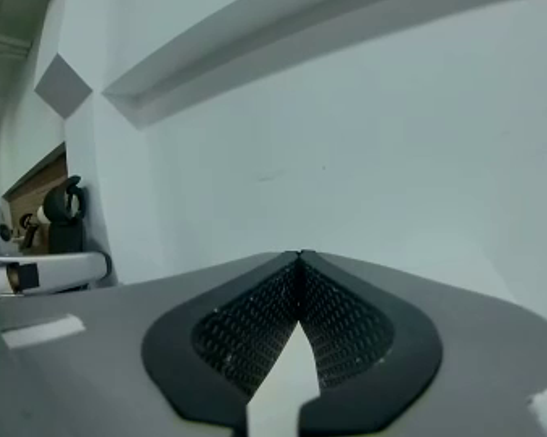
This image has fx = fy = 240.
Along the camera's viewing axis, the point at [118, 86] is 0.766 m out.
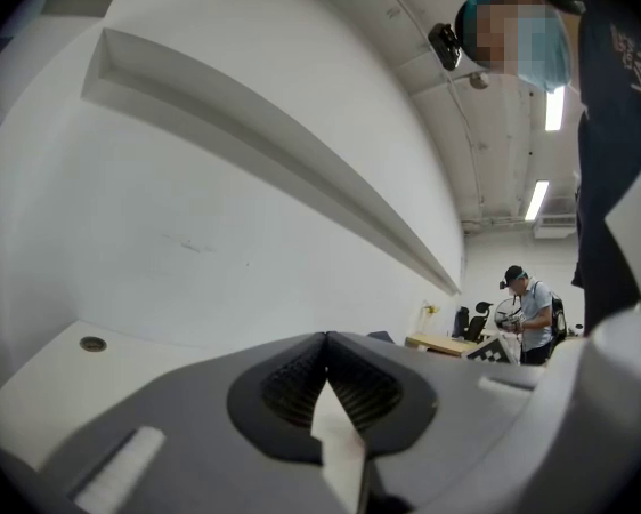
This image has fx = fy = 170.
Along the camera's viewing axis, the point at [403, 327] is 1.335 m out.
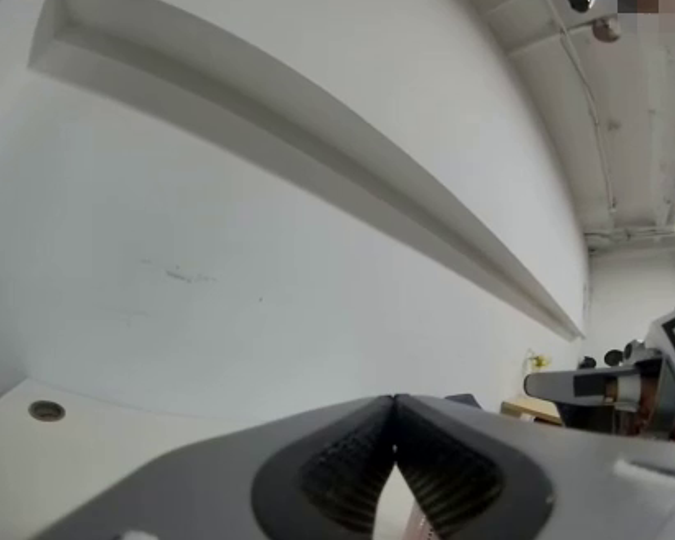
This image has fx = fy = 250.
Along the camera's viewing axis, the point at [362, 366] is 0.683 m out.
